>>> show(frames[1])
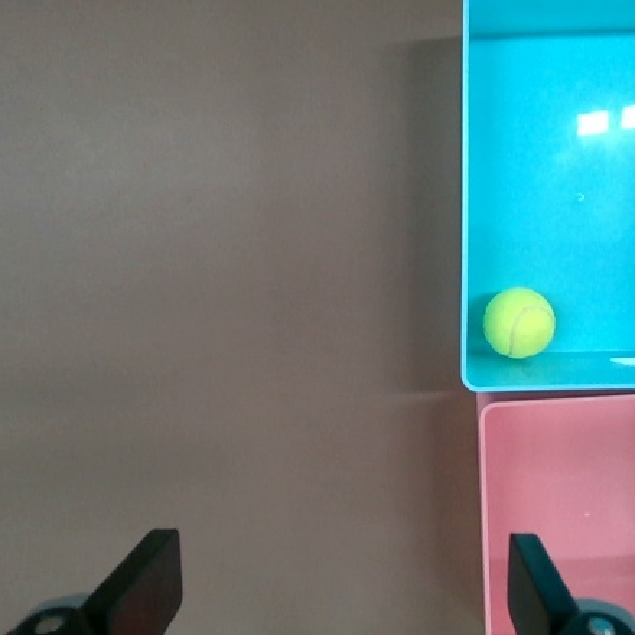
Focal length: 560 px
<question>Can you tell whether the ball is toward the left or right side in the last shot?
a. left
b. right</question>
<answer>b.</answer>
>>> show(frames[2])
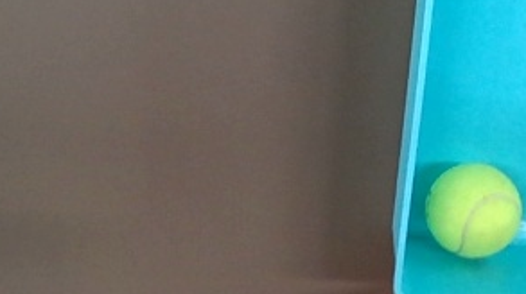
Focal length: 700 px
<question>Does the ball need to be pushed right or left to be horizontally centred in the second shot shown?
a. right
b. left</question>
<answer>b.</answer>
